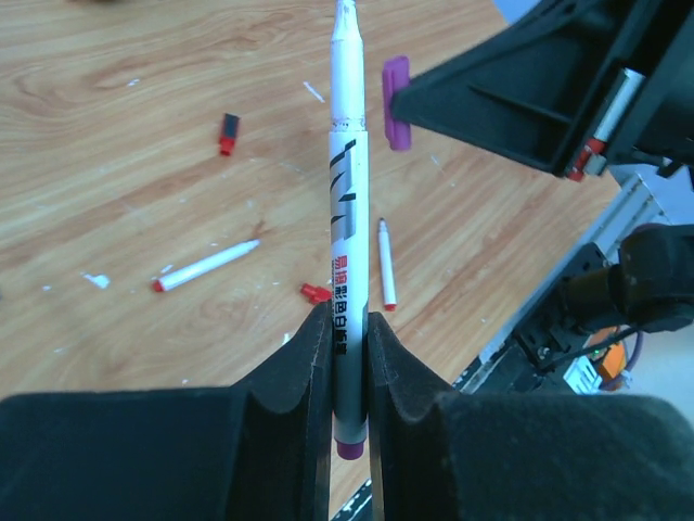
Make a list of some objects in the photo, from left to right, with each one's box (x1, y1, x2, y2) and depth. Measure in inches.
- red marker cap: [219, 114, 240, 156], 13.2 in
- red marker cap: [300, 283, 332, 305], 13.0 in

